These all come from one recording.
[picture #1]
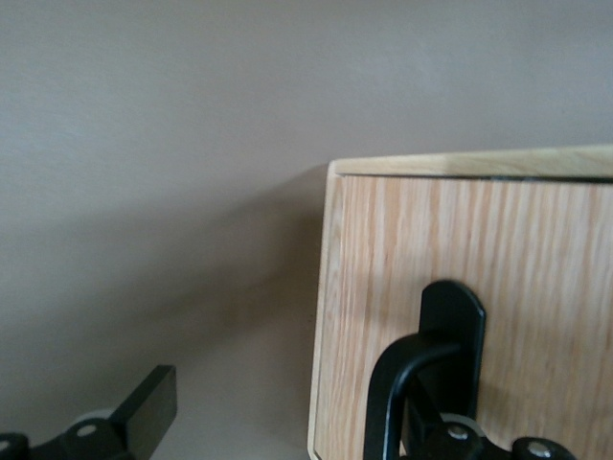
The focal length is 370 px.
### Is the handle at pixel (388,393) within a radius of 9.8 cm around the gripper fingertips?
Yep.

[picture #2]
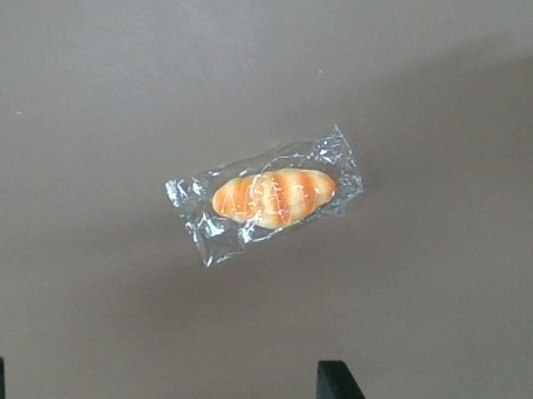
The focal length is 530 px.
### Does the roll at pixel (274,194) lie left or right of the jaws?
Right.

